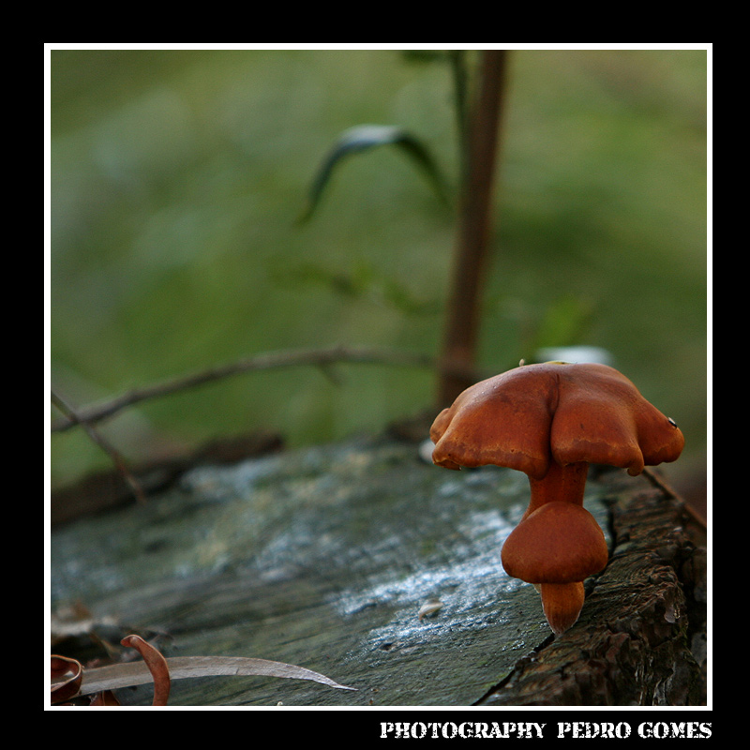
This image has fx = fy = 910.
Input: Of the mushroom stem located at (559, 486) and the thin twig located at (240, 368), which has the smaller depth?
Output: mushroom stem
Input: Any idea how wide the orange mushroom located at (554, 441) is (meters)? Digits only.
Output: 0.043
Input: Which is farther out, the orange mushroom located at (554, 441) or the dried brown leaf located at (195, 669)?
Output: dried brown leaf
